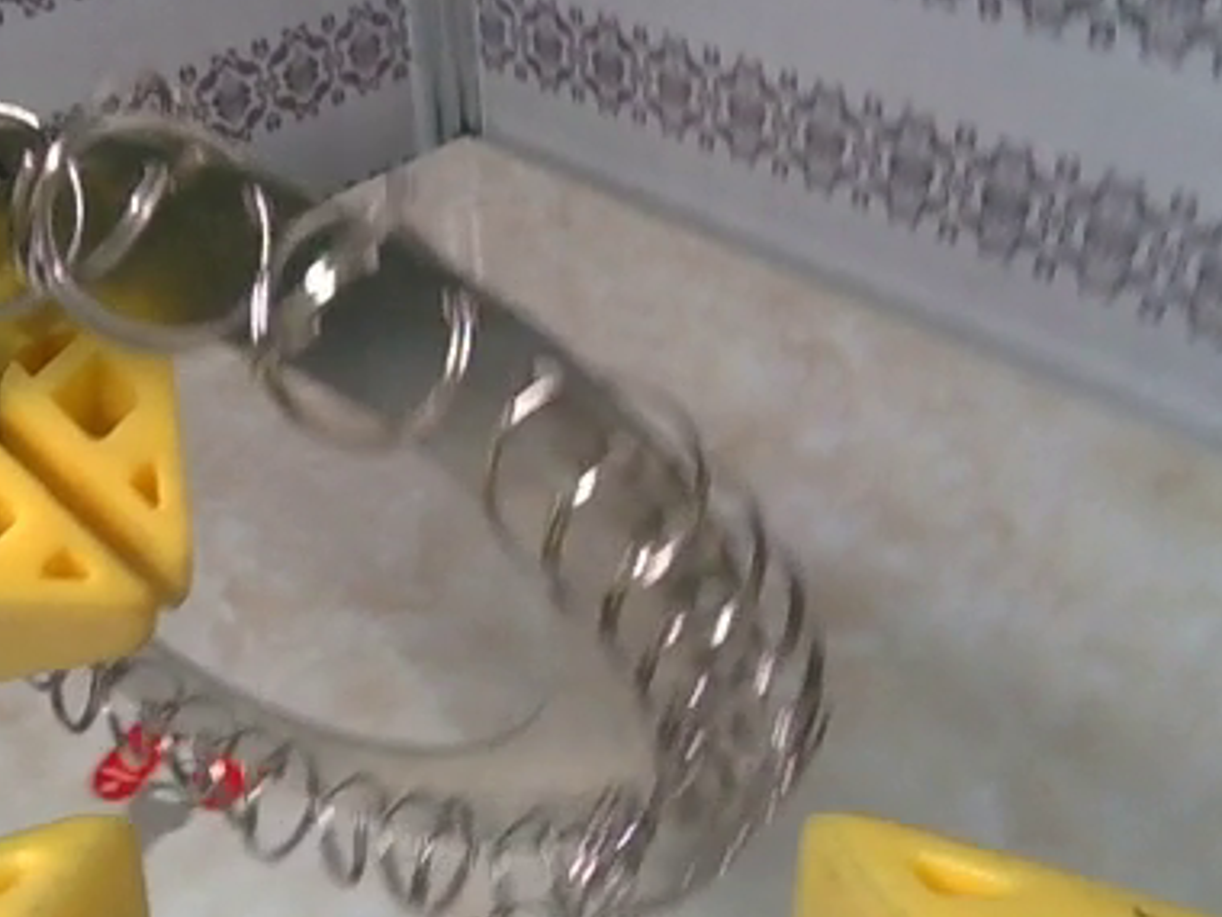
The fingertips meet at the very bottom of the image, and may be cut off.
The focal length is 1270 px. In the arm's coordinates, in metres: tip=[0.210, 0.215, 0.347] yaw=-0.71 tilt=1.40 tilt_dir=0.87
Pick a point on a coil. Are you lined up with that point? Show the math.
Coil: pixel (696, 603)
Spot straight below the gripper: below the picture
Offset right in the picture: about 0.023 m
Offset up in the picture: about 0.041 m
Picture right, in the arm's axes = (cos(yaw), sin(yaw)) = (cos(-0.71), sin(-0.71)) = (0.758, -0.652)
Picture up, in the arm's axes = (-sin(yaw), cos(yaw)) = (0.652, 0.758)
Move = offset right * picture right + offset up * picture up = 0.023 * (0.758, -0.652) + 0.041 * (0.652, 0.758) = (0.044, 0.016) m
New position = tip + move = (0.210, 0.215) + (0.044, 0.016) = (0.254, 0.231) m
Distance to move = sqrt(0.044^2 + 0.016^2) = 0.047 m
Lined up (within 0.02 m)? 0.047 >= 0.02, so no
